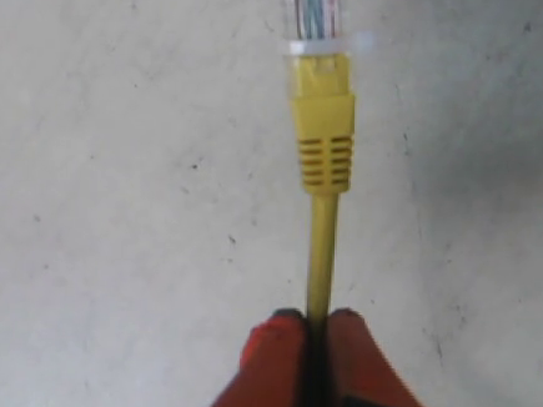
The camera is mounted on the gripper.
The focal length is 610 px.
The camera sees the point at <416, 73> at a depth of 17 centimeters.
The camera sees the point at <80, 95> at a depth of 18 centimeters.
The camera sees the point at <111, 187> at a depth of 18 centimeters.
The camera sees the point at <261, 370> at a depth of 9 centimeters.
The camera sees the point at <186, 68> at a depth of 17 centimeters.
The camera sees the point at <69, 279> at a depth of 18 centimeters.
